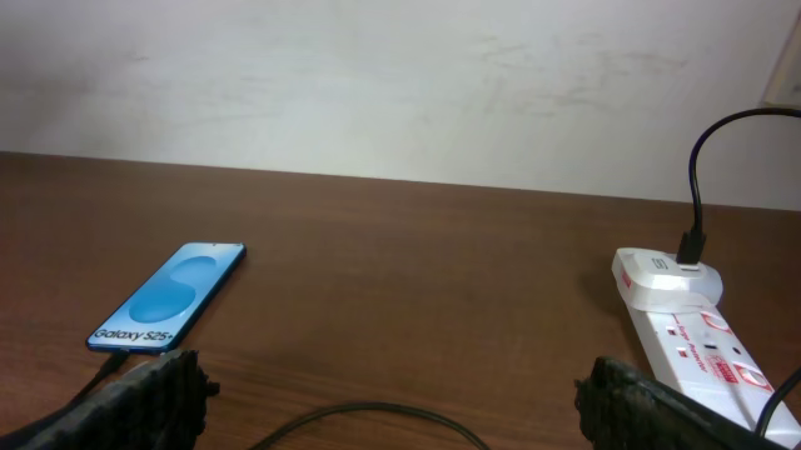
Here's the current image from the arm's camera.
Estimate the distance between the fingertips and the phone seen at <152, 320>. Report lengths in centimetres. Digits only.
33.4
